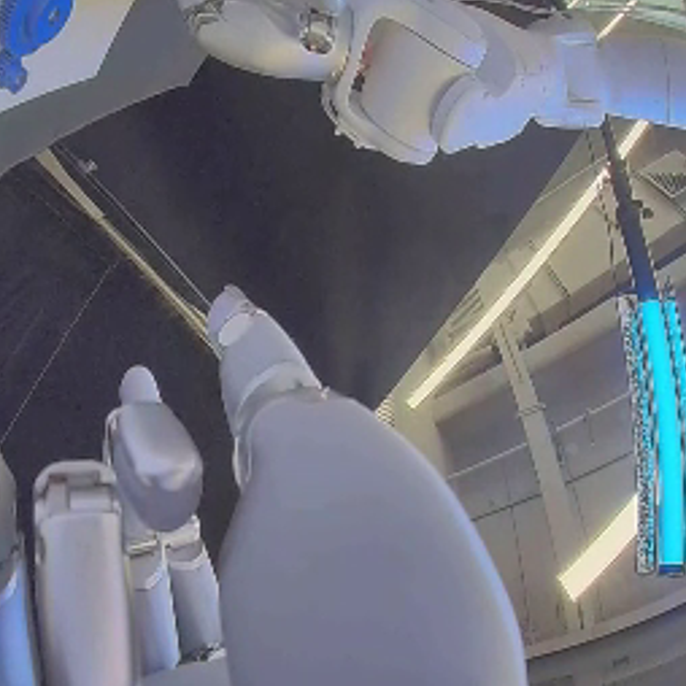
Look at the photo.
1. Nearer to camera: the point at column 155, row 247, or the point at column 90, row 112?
the point at column 90, row 112
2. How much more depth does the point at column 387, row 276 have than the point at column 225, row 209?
305 millimeters
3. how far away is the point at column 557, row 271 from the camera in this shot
3021 millimeters
